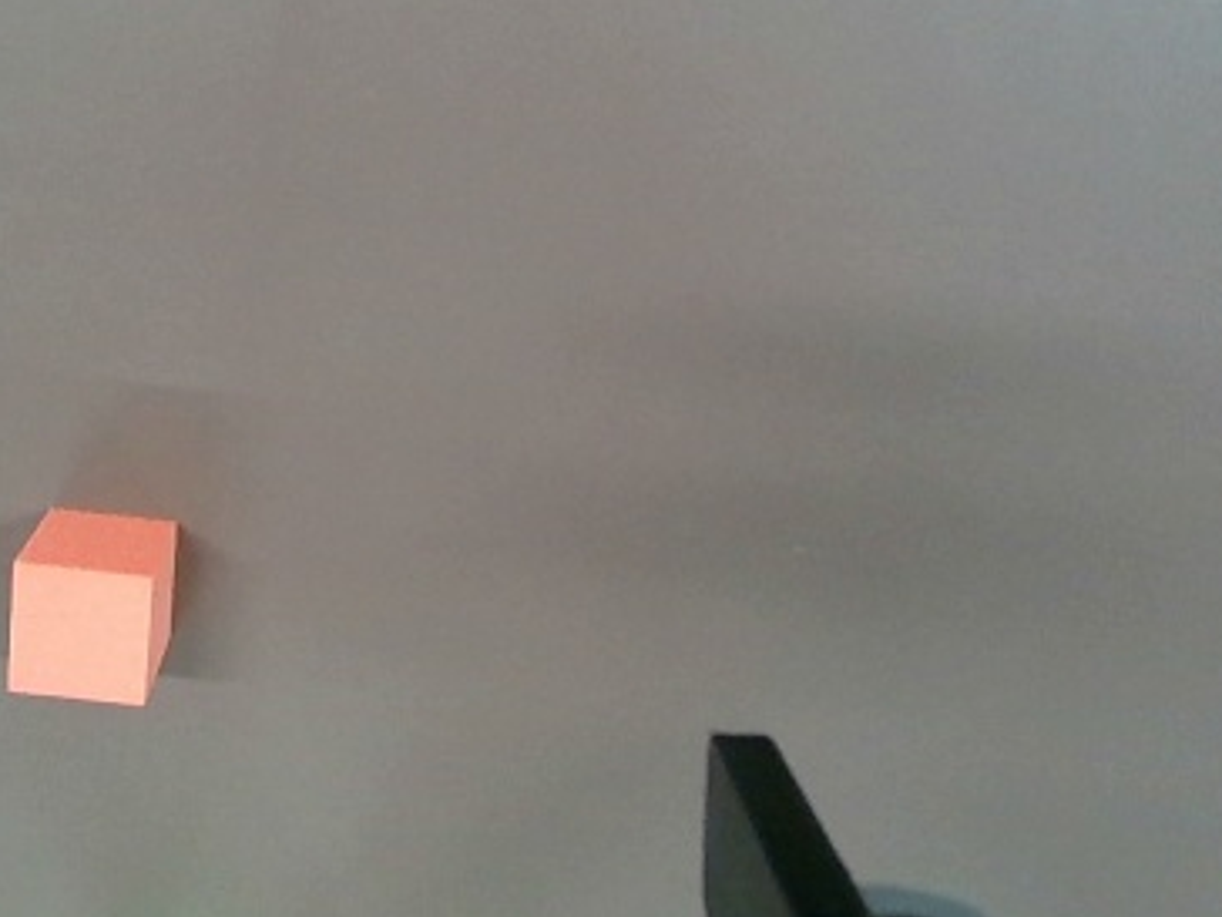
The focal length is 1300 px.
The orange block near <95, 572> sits 558 mm from the camera.
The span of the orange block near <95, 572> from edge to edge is 67 mm.
